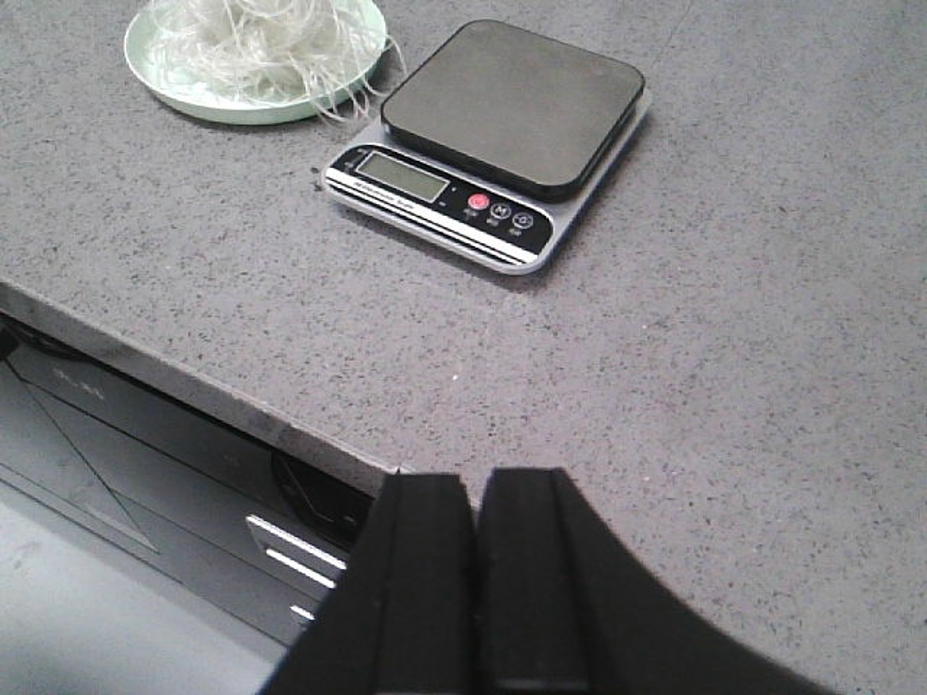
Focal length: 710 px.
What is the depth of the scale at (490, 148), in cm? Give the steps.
Real span ≈ 14.3 cm
Edge pixels: (407, 80), (587, 202)
Apparent span = sqrt((587 - 407)^2 + (202 - 80)^2) = 217 px
Distance from the camera = focal length * real span / apparent span = 710 * 14.3 / 217 = 46.8 cm
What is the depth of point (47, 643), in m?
1.06
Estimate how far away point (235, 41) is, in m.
0.47
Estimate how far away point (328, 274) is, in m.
0.41
